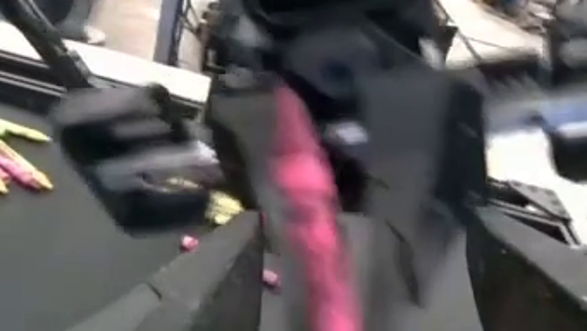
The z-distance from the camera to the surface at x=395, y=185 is 13.6 centimeters.
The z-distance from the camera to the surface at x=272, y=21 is 15.8 centimeters.
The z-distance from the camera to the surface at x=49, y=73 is 58.7 centimeters.
